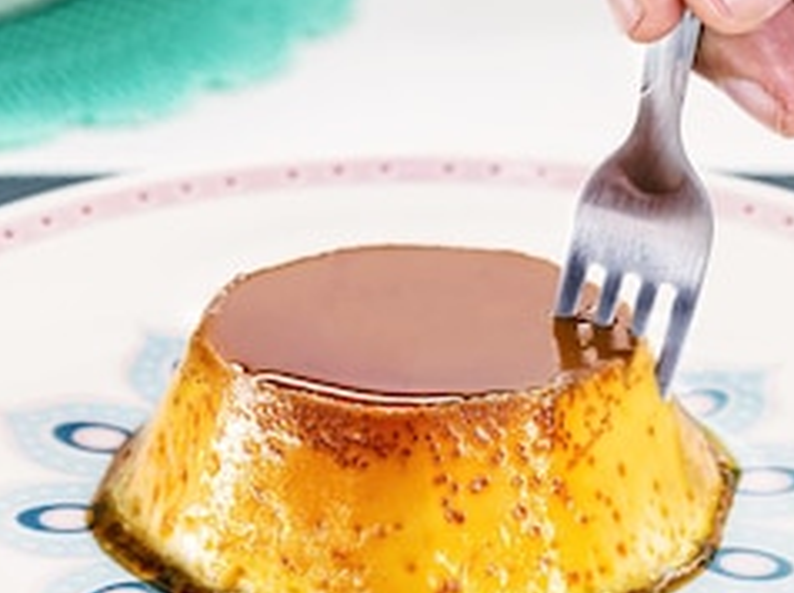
(1) the depth at the spot at (331, 278)? [millimeters]
Solution: 711 millimeters.
(2) What's the distance to the flan dessert at (412, 454) from the camera position? [millimeters]
Solution: 675 millimeters.
(3) The spot at (735, 528) is how far from the flan dessert at (412, 454)? [millimeters]
Solution: 53 millimeters.
(4) I need to know if the spot at (371, 364) is closer than 300 millimeters to the camera. Yes or no?
Solution: No.
(5) Give the depth of the spot at (28, 294) relative to the camera. [millimeters]
Solution: 750 millimeters.
(6) Now find how far the spot at (331, 278) is from the spot at (371, 364). [millimeters]
Solution: 27 millimeters.
(7) Report the depth value at the spot at (735, 528). [millimeters]
Solution: 688 millimeters.
